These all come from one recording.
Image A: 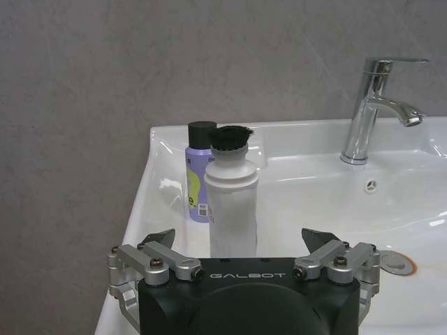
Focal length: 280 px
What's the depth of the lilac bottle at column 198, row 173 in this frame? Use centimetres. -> Close to 32.0cm.
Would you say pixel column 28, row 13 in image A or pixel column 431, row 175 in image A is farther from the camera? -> Pixel column 431, row 175 in image A, I'd say.
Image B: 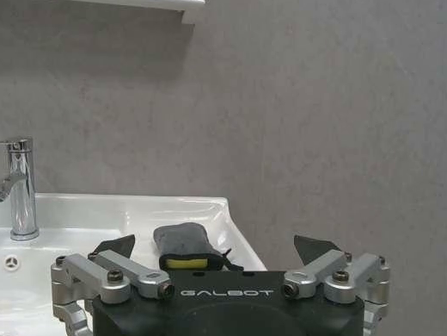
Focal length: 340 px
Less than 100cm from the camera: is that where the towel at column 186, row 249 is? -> Yes.
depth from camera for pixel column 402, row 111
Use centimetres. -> 81.3cm from the camera.
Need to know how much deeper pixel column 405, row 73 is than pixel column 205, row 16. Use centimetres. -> 11.5cm farther.
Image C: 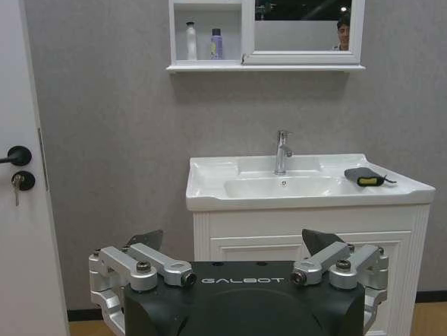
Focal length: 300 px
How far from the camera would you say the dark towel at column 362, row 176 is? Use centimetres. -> I'd say 112.2cm.
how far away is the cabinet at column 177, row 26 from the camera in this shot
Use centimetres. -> It's about 121.0cm away.
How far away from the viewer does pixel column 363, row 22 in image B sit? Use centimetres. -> About 75.9cm from the camera.
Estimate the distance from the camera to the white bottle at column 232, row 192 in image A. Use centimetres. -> The camera is 19.1cm from the white bottle at column 232, row 192 in image A.
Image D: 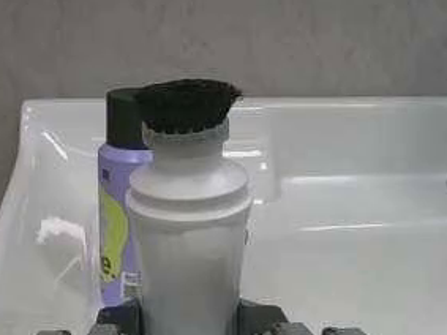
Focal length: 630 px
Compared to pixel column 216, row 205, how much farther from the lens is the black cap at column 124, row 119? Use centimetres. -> The black cap at column 124, row 119 is 13.1cm farther back.
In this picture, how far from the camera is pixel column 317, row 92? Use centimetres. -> Somewhere near 57.7cm.
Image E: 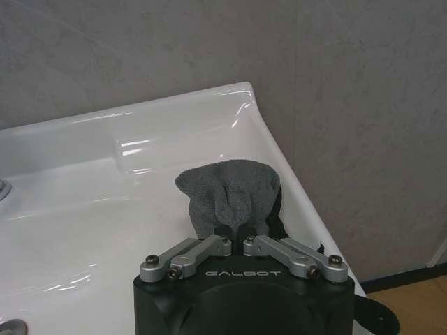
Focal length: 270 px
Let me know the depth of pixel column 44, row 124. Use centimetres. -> 39.2cm from the camera.
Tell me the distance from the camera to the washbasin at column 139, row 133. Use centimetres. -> The camera is 39.9cm from the washbasin at column 139, row 133.
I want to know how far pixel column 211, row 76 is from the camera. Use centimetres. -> Estimated at 40.6cm.
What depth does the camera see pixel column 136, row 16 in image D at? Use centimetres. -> Pixel column 136, row 16 in image D sits about 51.9cm away.
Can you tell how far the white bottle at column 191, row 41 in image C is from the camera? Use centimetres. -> 116.9cm or so.
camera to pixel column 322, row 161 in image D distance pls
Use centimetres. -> 56.5cm from the camera.
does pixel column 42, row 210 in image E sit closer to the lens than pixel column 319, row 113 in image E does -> Yes.
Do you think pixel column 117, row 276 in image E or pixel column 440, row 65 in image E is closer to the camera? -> Pixel column 117, row 276 in image E is the nearer one.
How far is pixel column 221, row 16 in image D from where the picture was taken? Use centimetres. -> Maybe 53.5cm.
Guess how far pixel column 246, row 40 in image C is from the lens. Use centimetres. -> Approximately 114.2cm.
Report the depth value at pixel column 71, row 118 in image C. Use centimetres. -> 126.7cm from the camera.
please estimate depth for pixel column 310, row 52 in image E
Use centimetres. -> The depth is 40.9cm.
